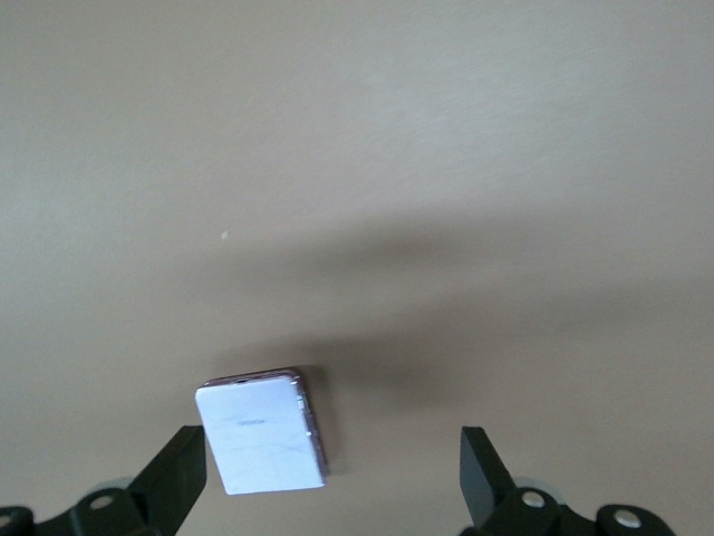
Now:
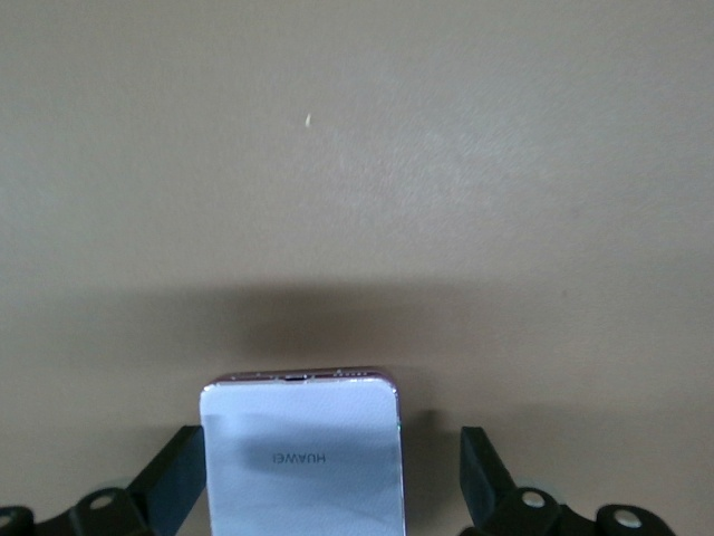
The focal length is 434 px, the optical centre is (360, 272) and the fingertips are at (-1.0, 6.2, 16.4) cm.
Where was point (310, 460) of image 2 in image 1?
[258, 422]
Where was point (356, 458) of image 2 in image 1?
[281, 419]
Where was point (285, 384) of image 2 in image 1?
[237, 384]
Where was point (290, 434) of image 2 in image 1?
[245, 410]
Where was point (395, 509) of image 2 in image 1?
[306, 444]
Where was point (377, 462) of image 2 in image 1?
[292, 421]
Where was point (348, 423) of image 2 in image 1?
[273, 402]
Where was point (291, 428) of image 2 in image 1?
[245, 407]
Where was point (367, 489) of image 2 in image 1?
[290, 435]
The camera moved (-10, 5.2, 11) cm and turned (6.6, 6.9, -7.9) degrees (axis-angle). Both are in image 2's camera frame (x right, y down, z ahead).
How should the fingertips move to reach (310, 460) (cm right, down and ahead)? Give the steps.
In image 1: (258, 422)
Lens distortion: small
Without the rotation = (258, 422) rotated by (-6.6, -6.9, 7.9) degrees = (169, 467)
Disparity in x = 169 - 310 = -141 px
Pixels from centre = 169 - 360 = -191 px
Depth = (focal length * move right - pixels from centre * move ahead) / disparity = (434 * (-10) - (-191) * 11) / (-141) = (-4340 - (-2101)) / (-141) = -2239 / (-141) = 15.9 cm
Right of the camera = (x - centre x) * depth / focal length = (310 - 360) * 15.9 / 434 = -1.8 cm
Down from the camera = (y - centre y) * depth / focal length = (460 - 272) * 15.9 / 434 = 6.9 cm
From the fingertips = (right, down, depth) - fingertips = (-1.8, 6.9, 15.9) - (-1.0, 6.2, 16.4) = (-0.8, 0.7, -0.5) cm
Between the fingers? yes
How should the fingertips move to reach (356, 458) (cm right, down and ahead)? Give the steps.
In image 1: (281, 419)
Lens distortion: small
Without the rotation = (281, 419) rotated by (-6.6, -6.9, 7.9) degrees = (195, 466)
Disparity in x = 195 - 356 = -161 px
Pixels from centre = 195 - 360 = -165 px
Depth = (focal length * move right - pixels from centre * move ahead) / disparity = (434 * (-10) - (-165) * 11) / (-161) = (-4340 - (-1815)) / (-161) = -2525 / (-161) = 15.7 cm
Right of the camera = (x - centre x) * depth / focal length = (356 - 360) * 15.7 / 434 = -0.1 cm
Down from the camera = (y - centre y) * depth / focal length = (458 - 272) * 15.7 / 434 = 6.7 cm
From the fingertips = (right, down, depth) - fingertips = (-0.1, 6.7, 15.7) - (-1.0, 6.2, 16.4) = (0.9, 0.5, -0.7) cm
Between the fingers? yes
